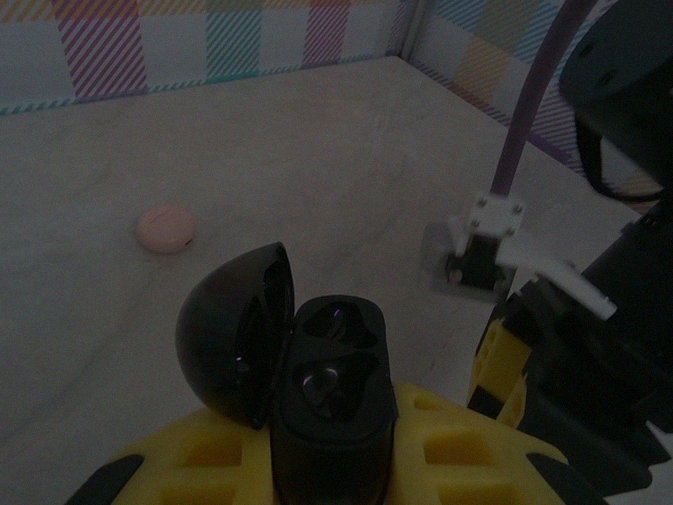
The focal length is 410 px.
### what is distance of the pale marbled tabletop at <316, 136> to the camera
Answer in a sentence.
The distance from the camera to the pale marbled tabletop at <316, 136> is 53.7 cm.

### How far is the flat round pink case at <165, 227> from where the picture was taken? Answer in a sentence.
Looking through the camera, the flat round pink case at <165, 227> is about 35.5 cm away.

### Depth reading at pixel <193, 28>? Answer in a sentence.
From the lens, pixel <193, 28> is about 53.7 cm away.

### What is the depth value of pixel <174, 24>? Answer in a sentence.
The distance between the camera and pixel <174, 24> comes out to 51.8 cm.

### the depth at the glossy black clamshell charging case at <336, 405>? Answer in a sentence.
Along the camera's viewing axis, the glossy black clamshell charging case at <336, 405> is 7.4 cm out.

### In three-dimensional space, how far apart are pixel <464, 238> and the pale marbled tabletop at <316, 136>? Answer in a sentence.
The pale marbled tabletop at <316, 136> lies at a distance from pixel <464, 238> of about 40.0 cm.

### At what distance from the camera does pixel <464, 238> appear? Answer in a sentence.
The estimated depth of pixel <464, 238> from the camera is 17.2 cm.

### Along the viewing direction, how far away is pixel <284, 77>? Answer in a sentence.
Pixel <284, 77> appears at a camera distance of 63.1 cm.

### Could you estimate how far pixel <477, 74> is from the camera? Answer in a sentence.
The depth of pixel <477, 74> is 75.5 cm.

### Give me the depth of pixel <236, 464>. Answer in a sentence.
The z-distance from the camera to pixel <236, 464> is 6.8 cm.

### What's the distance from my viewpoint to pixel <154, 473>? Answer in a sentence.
Looking through the camera, pixel <154, 473> is about 5.7 cm away.

